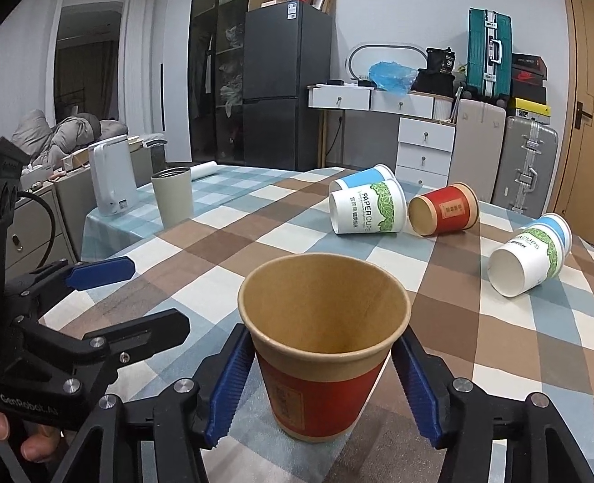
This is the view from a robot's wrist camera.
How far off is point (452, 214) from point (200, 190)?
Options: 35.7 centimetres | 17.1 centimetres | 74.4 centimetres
74.4 centimetres
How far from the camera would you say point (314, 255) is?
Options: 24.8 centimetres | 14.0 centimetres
14.0 centimetres
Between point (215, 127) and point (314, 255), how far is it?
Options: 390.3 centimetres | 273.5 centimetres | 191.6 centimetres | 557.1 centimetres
273.5 centimetres
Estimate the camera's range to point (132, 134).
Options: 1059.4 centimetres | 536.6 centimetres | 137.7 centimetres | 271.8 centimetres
271.8 centimetres
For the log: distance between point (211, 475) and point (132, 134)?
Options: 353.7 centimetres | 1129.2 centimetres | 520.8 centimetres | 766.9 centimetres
353.7 centimetres
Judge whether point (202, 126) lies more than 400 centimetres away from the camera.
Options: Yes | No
No
